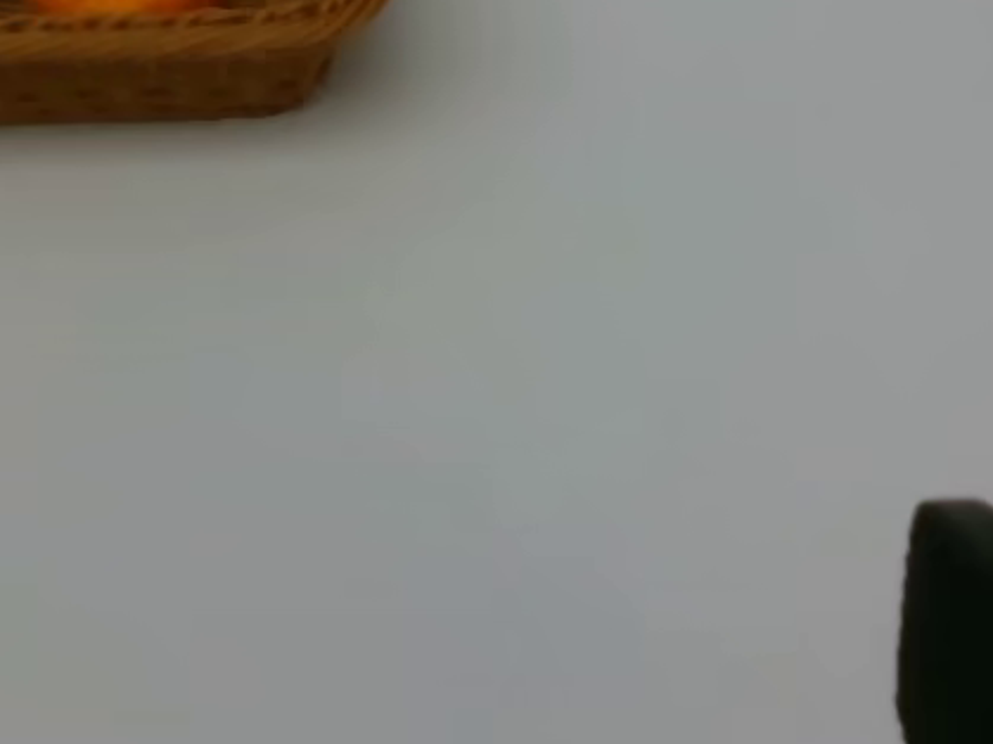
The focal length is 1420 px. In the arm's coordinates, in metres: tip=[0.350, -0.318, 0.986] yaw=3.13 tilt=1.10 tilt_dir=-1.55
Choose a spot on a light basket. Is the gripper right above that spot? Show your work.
Light basket: pixel (13, 74)
Going straight down, the gripper lands: below the picture
Error right in the picture ≈ -0.137 m
Error up in the picture ≈ 0.320 m
Picture right, in the arm's axes = (cos(yaw), sin(yaw)) = (cos(3.13), sin(3.13)) = (-1.000, 0.012)
Picture up, in the arm's axes = (-sin(yaw), cos(yaw)) = (-0.012, -1.000)
Move = error right × picture right + error up × picture up = -0.137 × (-1.000, 0.012) + 0.320 × (-0.012, -1.000) = (0.133, -0.322) m
New position = tip + move = (0.350, -0.318) + (0.133, -0.322) = (0.483, -0.640) m
Length of the move = √(0.133² + (-0.322)²) = 0.348 m
Lined up (within 0.02 m)? 0.348 ≥ 0.02, so no
